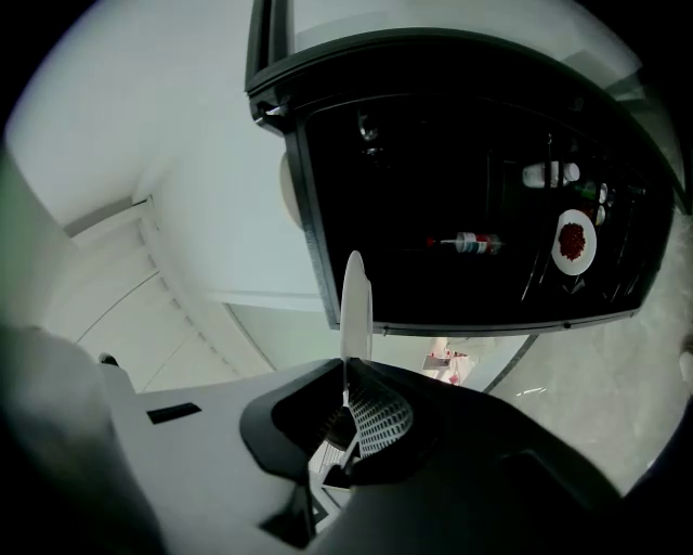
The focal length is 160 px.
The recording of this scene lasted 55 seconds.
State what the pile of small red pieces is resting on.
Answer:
A round white plate
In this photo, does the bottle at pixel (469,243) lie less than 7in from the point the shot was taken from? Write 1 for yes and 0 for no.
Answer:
0
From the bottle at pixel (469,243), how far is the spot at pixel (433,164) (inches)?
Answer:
9.1
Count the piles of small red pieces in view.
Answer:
One
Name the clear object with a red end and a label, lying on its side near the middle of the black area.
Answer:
A bottle
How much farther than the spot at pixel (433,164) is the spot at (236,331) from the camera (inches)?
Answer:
48.7
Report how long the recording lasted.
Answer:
55 seconds
